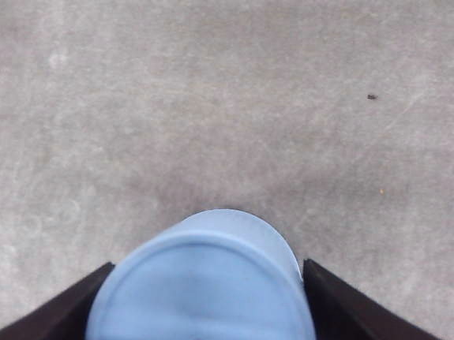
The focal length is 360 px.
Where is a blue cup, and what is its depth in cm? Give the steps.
Location: (205, 303)
Edge pixels: (98, 293), (303, 293)
Size in the image = 303 - 98 = 205 px
Physical size ~ 5.0 cm
Distance from the camera = focal length * physical size / size in the image = 360 * 5.0 / 205 = 8.8 cm
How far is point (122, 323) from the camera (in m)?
0.085
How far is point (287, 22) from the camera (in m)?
0.208
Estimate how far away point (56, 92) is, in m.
0.217
